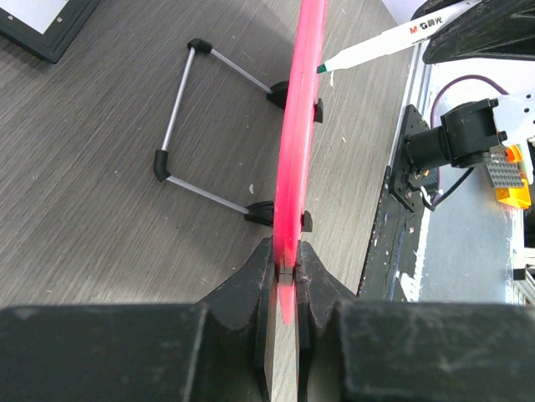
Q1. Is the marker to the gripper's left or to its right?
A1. right

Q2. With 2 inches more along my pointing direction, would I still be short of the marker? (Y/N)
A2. Y

